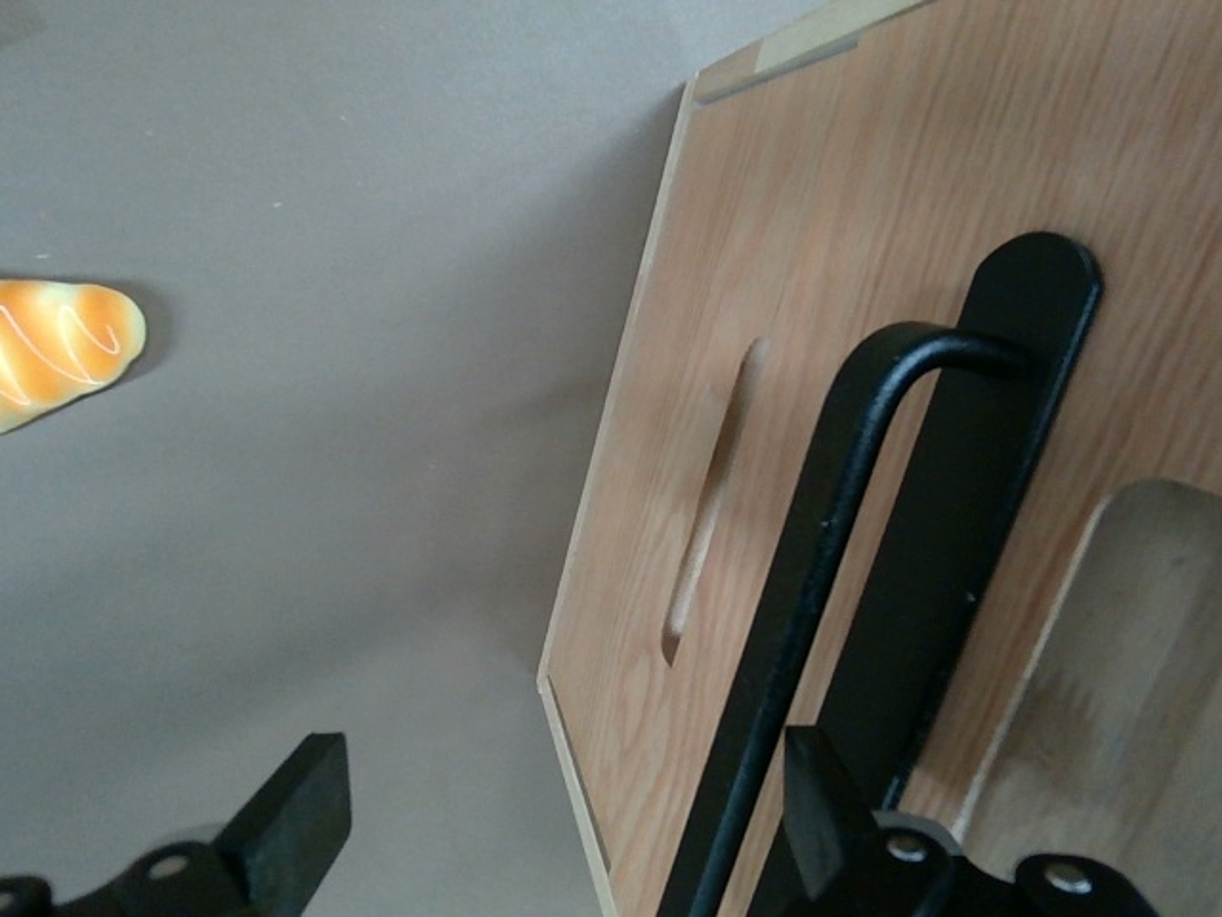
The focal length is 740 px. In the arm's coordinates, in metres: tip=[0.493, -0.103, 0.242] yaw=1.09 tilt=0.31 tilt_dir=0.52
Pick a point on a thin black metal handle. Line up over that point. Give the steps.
Thin black metal handle: at (820, 574)
Where the gripper would land: (468, 427)
Offset right in the picture ≈ 0.044 m
Offset up in the picture ≈ 0.039 m, ignoring height (the point only appears below the landing spot because of the viewpoint)
Picture right, in the arm's axes = (cos(yaw), sin(yaw)) = (cos(1.09), sin(1.09)) = (0.462, 0.887)
Picture up, in the arm's axes = (-sin(yaw), cos(yaw)) = (-0.887, 0.462)
Move = offset right × picture right + offset up × picture up = 0.044 × (0.462, 0.887) + 0.039 × (-0.887, 0.462) = (-0.014, 0.057) m
Target = tip + move = (0.493, -0.103) + (-0.014, 0.057) = (0.479, -0.046) m
Length of the move = √((-0.014)² + 0.057²) = 0.059 m
Lined up to begin with (within 0.02 m)? 0.059 ≥ 0.02, so no
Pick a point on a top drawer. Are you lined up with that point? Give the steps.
Top drawer: at (898, 287)
Where the gripper would land: (468, 427)
Offset right in the picture ≈ 0.092 m
Offset up in the picture ≈ 0.085 m
Picture right, in the arm's axes = (cos(yaw), sin(yaw)) = (cos(1.09), sin(1.09)) = (0.462, 0.887)
Picture up, in the arm's axes = (-sin(yaw), cos(yaw)) = (-0.887, 0.462)
Move = offset right × picture right + offset up × picture up = 0.092 × (0.462, 0.887) + 0.085 × (-0.887, 0.462) = (-0.033, 0.121) m
Target = tip + move = (0.493, -0.103) + (-0.033, 0.121) = (0.460, 0.018) m
Length of the move = √((-0.033)² + 0.121²) = 0.125 m
Lined up (within 0.02 m)? 0.125 ≥ 0.02, so no
